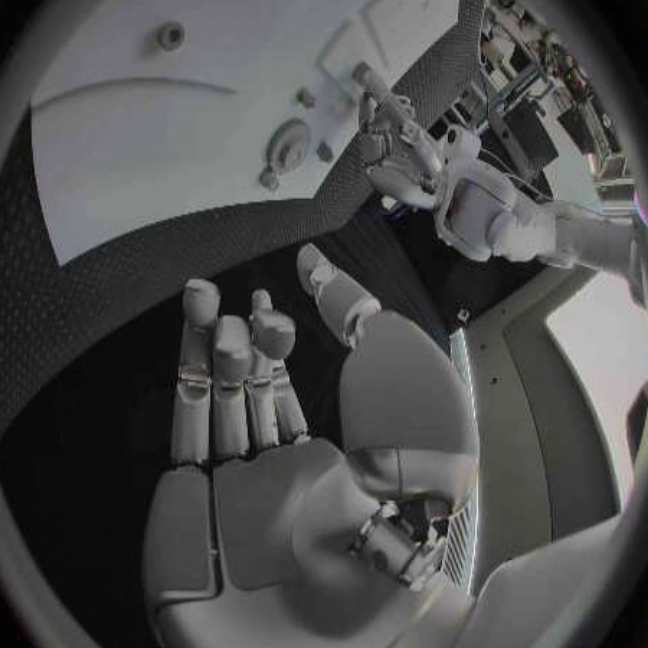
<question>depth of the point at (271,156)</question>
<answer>7.1 in.</answer>
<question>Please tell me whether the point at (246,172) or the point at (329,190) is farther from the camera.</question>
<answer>The point at (329,190).</answer>
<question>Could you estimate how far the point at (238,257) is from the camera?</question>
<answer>13.0 in.</answer>
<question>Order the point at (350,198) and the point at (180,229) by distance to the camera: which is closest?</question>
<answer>The point at (180,229).</answer>
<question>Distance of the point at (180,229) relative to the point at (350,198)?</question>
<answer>19.5 in.</answer>
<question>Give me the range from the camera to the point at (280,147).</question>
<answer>6.9 in.</answer>
